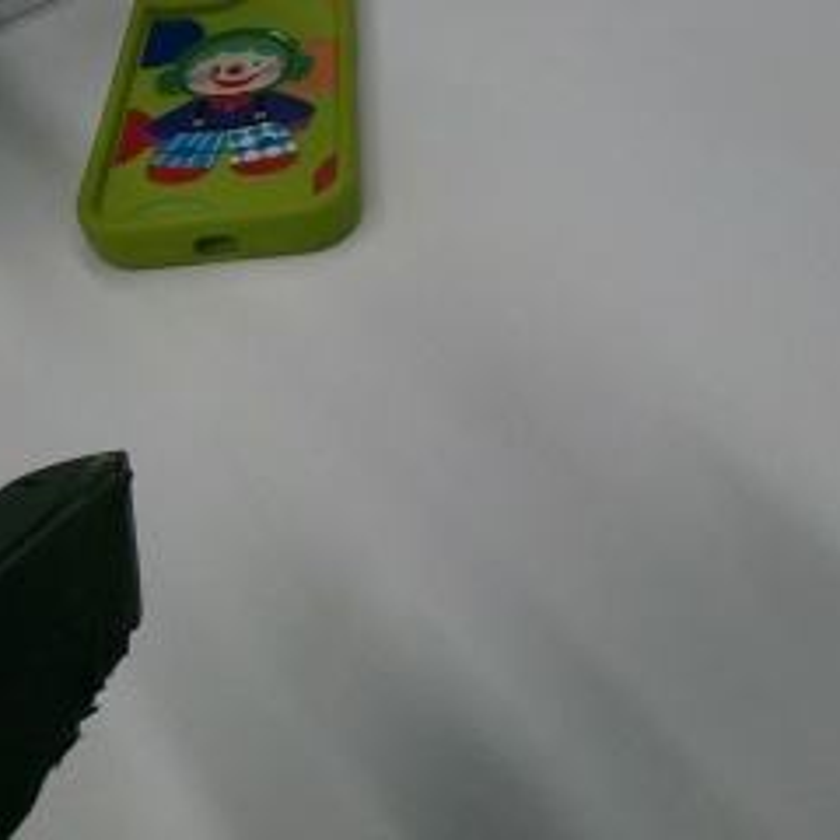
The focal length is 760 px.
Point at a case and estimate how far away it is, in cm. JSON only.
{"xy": [222, 120], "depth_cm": 22.0}
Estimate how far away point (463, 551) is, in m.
0.153
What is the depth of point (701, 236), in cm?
19.7
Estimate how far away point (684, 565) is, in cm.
14.8
